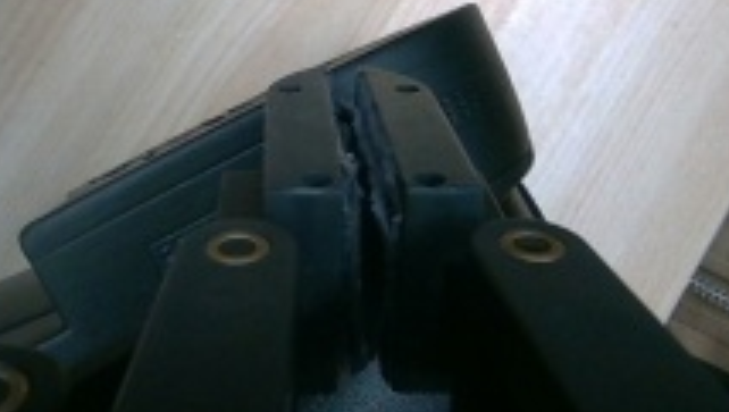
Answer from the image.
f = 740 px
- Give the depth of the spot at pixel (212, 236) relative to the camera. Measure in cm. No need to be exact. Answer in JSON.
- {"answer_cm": 8}
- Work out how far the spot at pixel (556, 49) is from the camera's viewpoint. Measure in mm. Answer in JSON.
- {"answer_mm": 200}
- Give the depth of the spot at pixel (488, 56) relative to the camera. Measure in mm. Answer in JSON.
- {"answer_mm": 116}
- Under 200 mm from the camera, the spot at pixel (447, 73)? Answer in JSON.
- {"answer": true}
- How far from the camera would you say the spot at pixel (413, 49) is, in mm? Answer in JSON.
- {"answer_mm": 114}
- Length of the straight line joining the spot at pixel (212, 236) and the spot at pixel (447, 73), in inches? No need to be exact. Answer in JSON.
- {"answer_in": 2}
